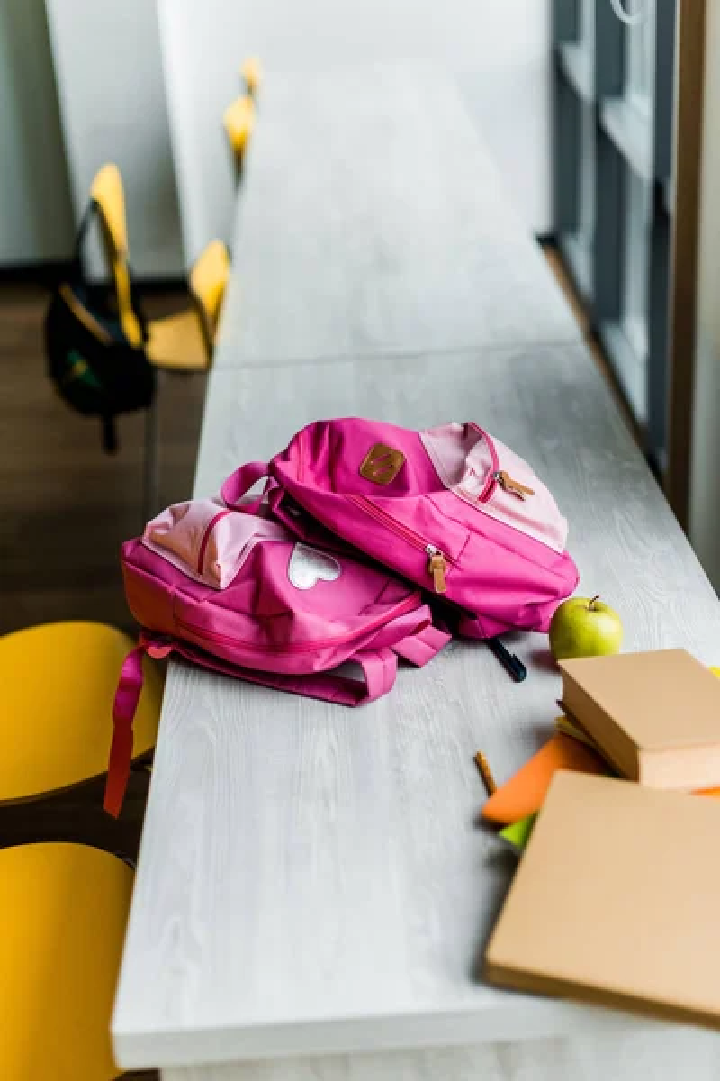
Q1. Ignore everything else; how wide is the green apple at pixel <585, 629> in metres? Just the number.
A1. 0.07

Q2. What depth would a depth sensor at the camera report for the pink backpack at pixel <429, 512> in metres? Just the number.
A2. 2.15

Q3. The pink backpack at pixel <429, 512> length in metres? Just the number.
A3. 0.37

Q4. What is the distance between the camera and the green apple at pixel <585, 629> in metres? Just the number.
A4. 2.07

Q5. Quick check: how far is the pink backpack at pixel <429, 512> from the green apple at pixel <585, 629> in metres? Just the number.
A5. 0.21

